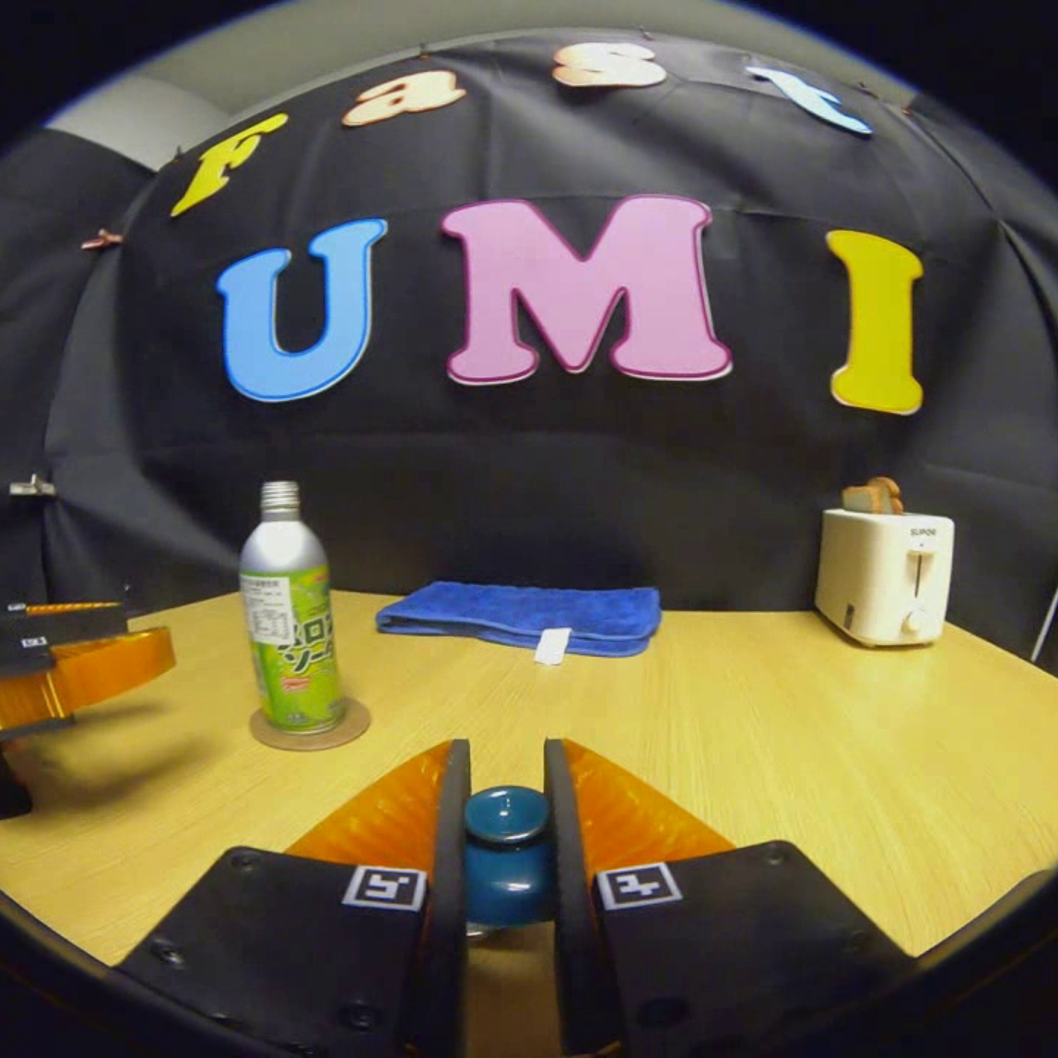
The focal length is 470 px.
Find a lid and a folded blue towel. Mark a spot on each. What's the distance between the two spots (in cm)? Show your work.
Lid: at (506, 830), depth: about 9.0 cm
Folded blue towel: at (523, 614), depth: about 60.7 cm
Offset across the image: about 4.1 cm
Depth offset = 60.7 - 9.0 = 51.7 cm
Straight-line distance = sqrt(offset across the image^2 + depth offset^2) = sqrt(4.1^2 + 51.7^2) = 51.9 cm
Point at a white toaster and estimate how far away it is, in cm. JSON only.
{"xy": [885, 573], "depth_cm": 38.9}
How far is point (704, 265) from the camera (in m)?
0.473
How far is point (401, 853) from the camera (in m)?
0.077
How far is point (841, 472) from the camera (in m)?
0.533
